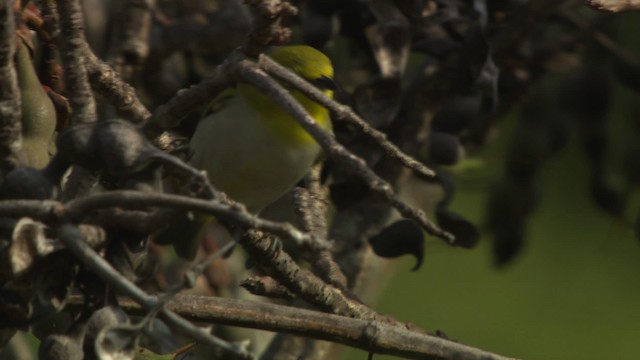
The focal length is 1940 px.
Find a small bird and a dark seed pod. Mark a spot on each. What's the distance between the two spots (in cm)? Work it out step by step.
Small bird: pixel (258, 141), depth ≈ 86.2 cm
Dark seed pod: pixel (400, 241), depth ≈ 76.4 cm
Gap in the image plane ≈ 7.2 cm
Depth gap = 86.2 - 76.4 = 9.8 cm
Distance = √(gap in the image plane² + depth gap²) = √(7.2² + 9.8²) = 12.2 cm
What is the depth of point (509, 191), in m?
0.95
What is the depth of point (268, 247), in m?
0.67
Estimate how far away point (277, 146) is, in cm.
85.9
